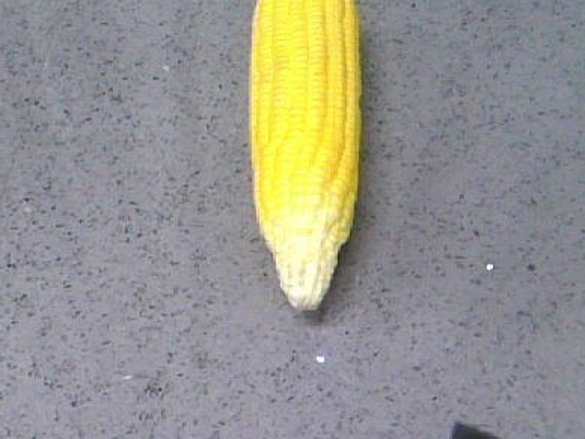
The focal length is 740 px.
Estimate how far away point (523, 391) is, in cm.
28.9
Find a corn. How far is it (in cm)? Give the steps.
Location: (303, 74)
Endpoints: (252, 140), (358, 140)
Size in pixels = 358 - 252 = 106 px
True size: about 4.4 cm
Depth = focal length * true size / size in pixels = 740 * 4.4 / 106 = 30.7 cm
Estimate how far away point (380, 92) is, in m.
0.38
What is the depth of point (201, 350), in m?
0.30
